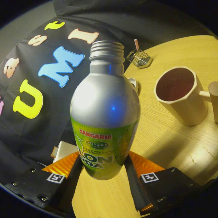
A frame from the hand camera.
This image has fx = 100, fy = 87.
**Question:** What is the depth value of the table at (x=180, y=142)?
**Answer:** 17.6 centimetres

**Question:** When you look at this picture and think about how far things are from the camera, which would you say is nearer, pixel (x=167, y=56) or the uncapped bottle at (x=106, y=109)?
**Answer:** The uncapped bottle at (x=106, y=109)

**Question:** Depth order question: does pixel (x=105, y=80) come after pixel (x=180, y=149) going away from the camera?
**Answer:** No

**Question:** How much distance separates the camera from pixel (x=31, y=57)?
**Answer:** 56.7 centimetres

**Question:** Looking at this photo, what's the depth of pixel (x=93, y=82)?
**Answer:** 7.3 centimetres

